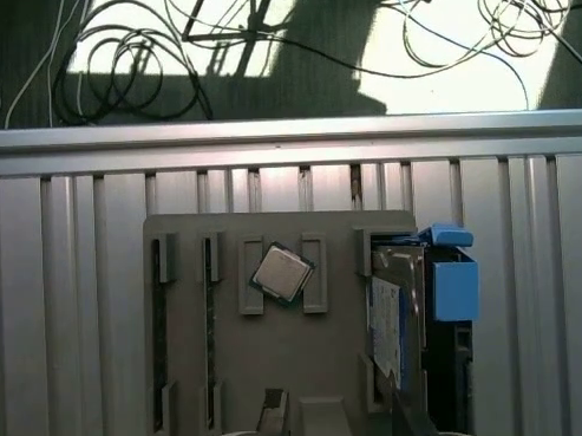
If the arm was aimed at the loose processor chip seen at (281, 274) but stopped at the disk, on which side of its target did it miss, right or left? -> right
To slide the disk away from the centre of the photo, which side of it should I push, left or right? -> left
